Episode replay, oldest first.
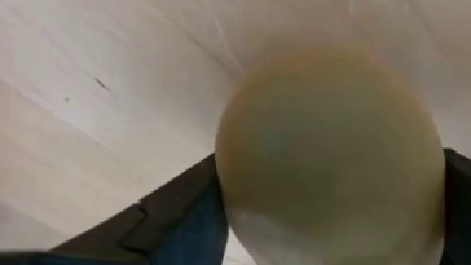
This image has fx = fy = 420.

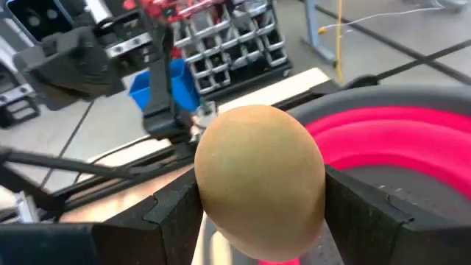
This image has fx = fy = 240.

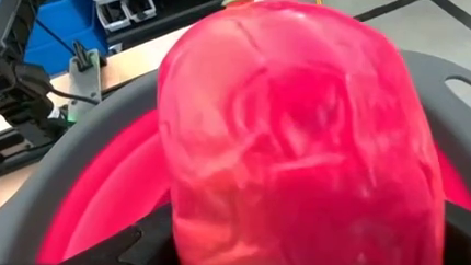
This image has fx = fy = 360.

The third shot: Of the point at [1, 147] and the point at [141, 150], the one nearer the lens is the point at [141, 150].
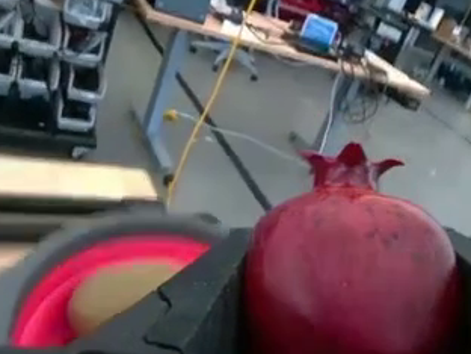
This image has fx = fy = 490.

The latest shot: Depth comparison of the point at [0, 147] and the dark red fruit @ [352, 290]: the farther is the point at [0, 147].
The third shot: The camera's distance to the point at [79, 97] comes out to 54.0 cm.
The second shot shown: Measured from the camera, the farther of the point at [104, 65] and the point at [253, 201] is the point at [104, 65].
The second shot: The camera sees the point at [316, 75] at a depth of 62.1 cm.
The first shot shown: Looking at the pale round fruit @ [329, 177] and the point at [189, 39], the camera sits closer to the pale round fruit @ [329, 177].
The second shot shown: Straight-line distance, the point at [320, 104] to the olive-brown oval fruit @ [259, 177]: 15.2 cm.
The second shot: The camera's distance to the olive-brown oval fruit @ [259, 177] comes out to 7.4 cm.
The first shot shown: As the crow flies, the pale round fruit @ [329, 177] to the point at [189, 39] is 4.9 cm.
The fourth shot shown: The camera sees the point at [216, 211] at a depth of 239.9 cm.
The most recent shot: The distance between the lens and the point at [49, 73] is 216.9 cm.
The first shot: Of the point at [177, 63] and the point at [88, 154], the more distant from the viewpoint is the point at [88, 154].
